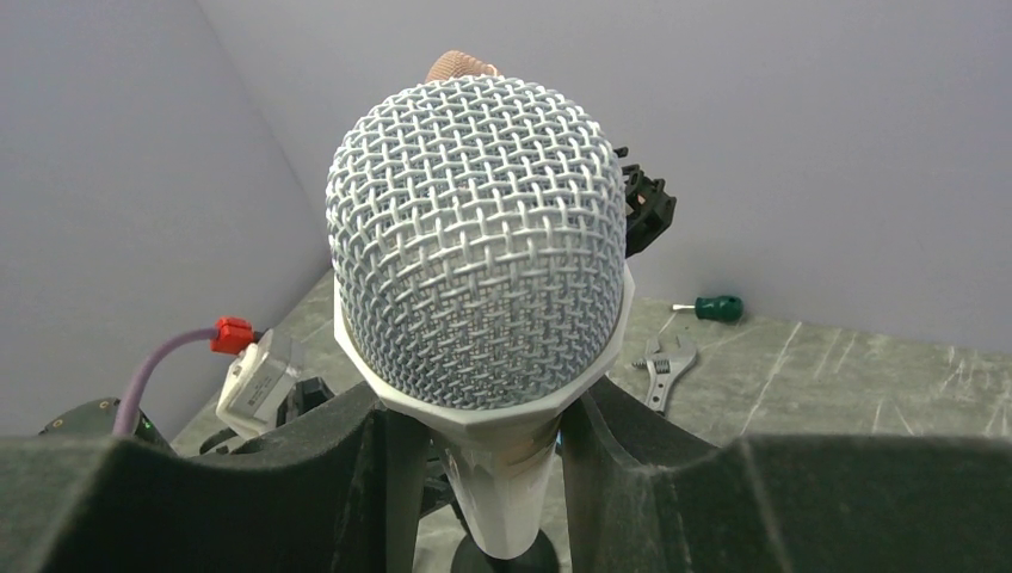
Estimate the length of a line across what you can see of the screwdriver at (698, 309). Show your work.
Physical span ≈ 9.3 cm
Opposite edges: (672, 309), (742, 309)
Span in the image = 742 − 672 = 70 px
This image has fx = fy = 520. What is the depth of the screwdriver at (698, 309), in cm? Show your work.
Distance = focal length × physical span ÷ span in the image = 520 × 9.3 ÷ 70 = 69.1 cm
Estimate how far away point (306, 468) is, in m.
0.06
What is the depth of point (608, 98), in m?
0.58
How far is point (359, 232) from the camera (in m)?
0.07
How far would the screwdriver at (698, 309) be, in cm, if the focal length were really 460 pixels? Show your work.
Distance = focal length × physical span ÷ span in the image = 460 × 9.3 ÷ 70 = 61.1 cm
